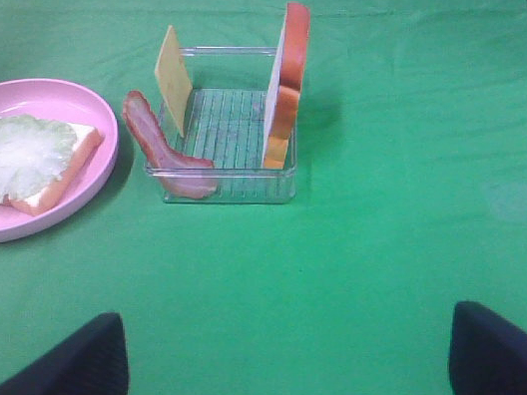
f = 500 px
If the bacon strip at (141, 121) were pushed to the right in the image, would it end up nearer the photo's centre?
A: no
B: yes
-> B
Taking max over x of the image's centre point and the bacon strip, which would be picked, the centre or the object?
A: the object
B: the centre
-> B
